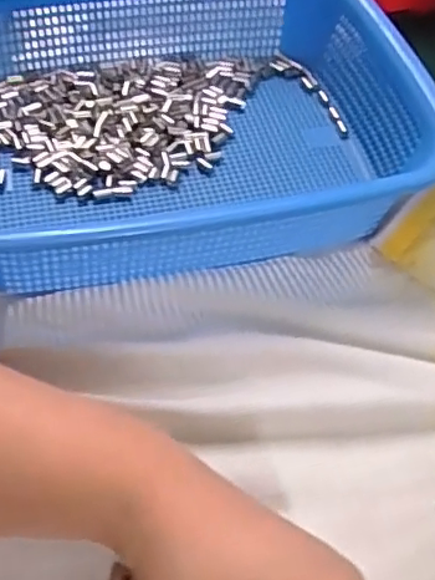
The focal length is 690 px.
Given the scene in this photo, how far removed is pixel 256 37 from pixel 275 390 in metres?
0.261

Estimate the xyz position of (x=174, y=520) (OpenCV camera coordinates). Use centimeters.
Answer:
(-1.5, 7.8, 25.0)

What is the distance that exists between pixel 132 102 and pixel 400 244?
0.624 feet

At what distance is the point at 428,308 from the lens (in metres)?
0.393

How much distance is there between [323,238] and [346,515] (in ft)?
0.466

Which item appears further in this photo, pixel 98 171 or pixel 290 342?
pixel 98 171

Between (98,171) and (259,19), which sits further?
(259,19)

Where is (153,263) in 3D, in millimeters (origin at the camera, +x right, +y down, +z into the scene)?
(-33, -14, 357)

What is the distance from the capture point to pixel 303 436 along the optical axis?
0.346m

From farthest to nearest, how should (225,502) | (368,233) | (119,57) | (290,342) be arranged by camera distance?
(119,57), (368,233), (290,342), (225,502)

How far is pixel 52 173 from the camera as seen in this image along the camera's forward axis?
40.4cm

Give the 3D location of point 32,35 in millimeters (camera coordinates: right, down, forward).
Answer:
(-120, -165, 428)

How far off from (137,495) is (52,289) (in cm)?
13.8

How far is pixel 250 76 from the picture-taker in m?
0.474

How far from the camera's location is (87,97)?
0.434 meters

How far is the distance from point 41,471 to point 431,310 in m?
0.231

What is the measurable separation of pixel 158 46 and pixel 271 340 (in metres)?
0.232

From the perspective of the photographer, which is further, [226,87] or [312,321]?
[226,87]

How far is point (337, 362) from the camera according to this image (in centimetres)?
35.3

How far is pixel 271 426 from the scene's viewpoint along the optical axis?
1.117ft

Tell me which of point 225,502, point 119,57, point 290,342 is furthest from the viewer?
point 119,57

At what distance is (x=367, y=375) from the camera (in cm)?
35.4

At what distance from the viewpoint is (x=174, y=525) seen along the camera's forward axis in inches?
9.81
